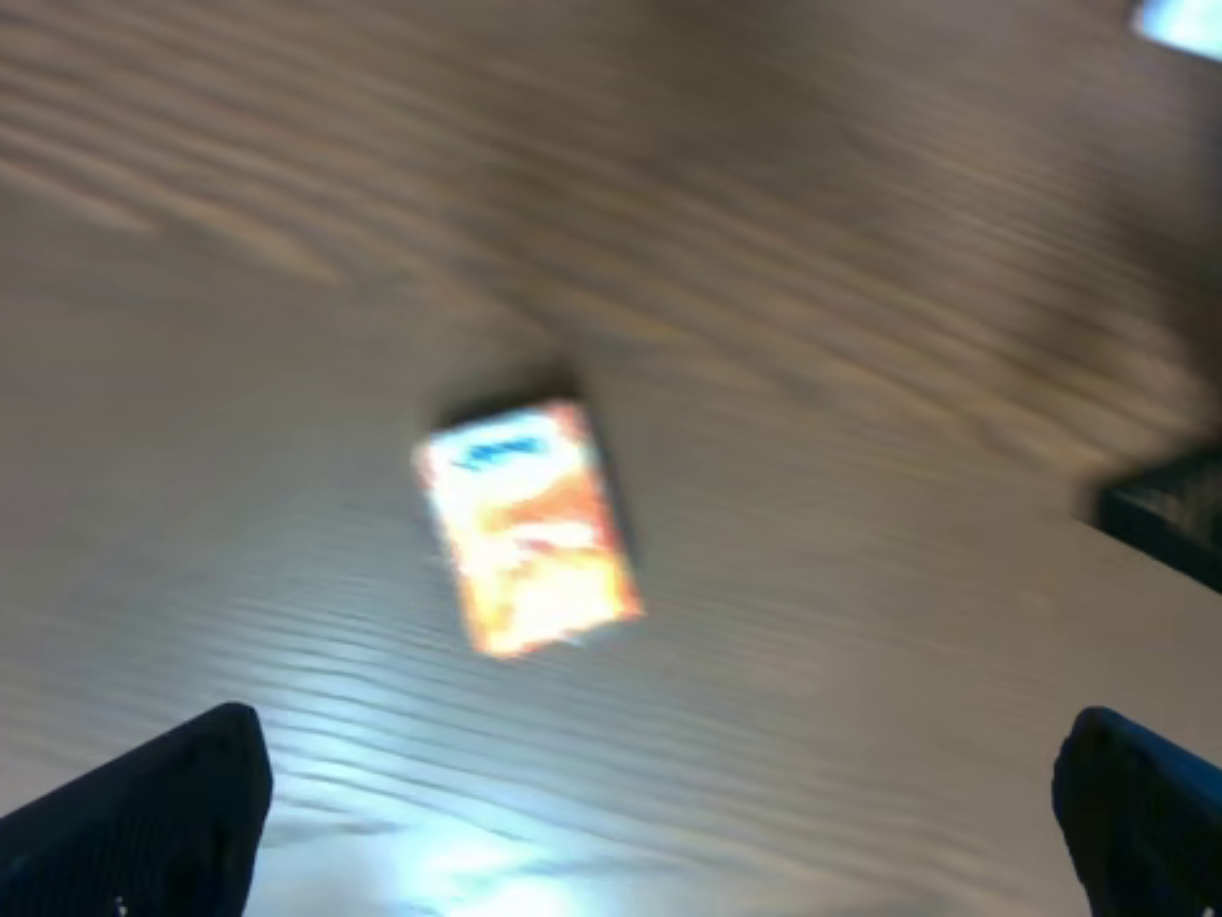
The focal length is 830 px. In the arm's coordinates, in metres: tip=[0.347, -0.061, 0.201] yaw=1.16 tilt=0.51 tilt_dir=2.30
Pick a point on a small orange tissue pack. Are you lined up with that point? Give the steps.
Small orange tissue pack: at (510, 469)
Going straight down, the gripper lands at: (530, 565)
Offset right in the image ≈ -0.007 m
Offset up in the image ≈ 0.031 m
Image right, in the arm's axes = (cos(yaw), sin(yaw)) = (cos(1.16), sin(1.16)) = (0.399, 0.917)
Image up, in the arm's axes = (-sin(yaw), cos(yaw)) = (-0.917, 0.399)
Move = offset right × image right + offset up × image up = -0.007 × (0.399, 0.917) + 0.031 × (-0.917, 0.399) = (-0.031, 0.006) m
Goal = tip + move = (0.347, -0.061) + (-0.031, 0.006) = (0.316, -0.055) m
Length of the move = √((-0.031)² + 0.006²) = 0.032 m
Lined up (within 0.02 m)? 0.032 ≥ 0.02, so no
